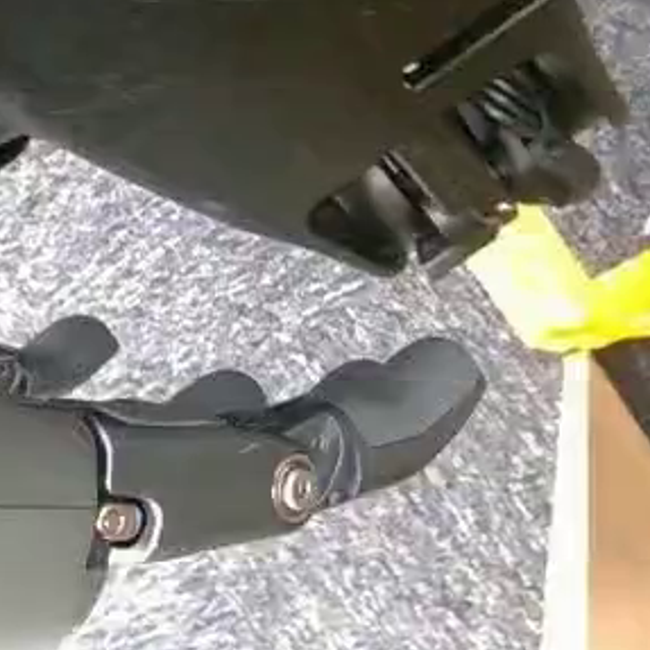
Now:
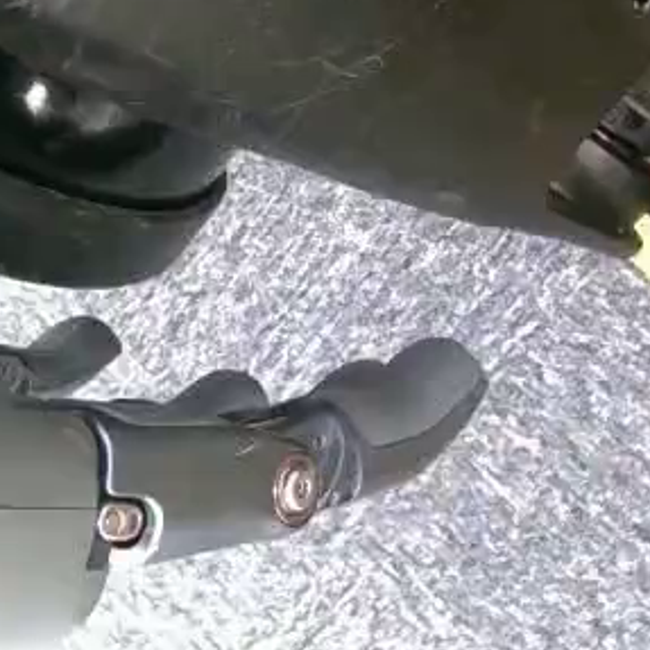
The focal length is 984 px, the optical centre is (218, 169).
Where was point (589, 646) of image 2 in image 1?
[331, 571]
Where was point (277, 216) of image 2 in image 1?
hidden
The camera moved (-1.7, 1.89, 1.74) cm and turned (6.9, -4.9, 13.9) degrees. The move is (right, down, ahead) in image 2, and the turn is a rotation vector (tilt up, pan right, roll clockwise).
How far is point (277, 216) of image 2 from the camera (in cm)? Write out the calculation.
In image 1: hidden, so can't triangulate
Depth ~ 48.7 cm
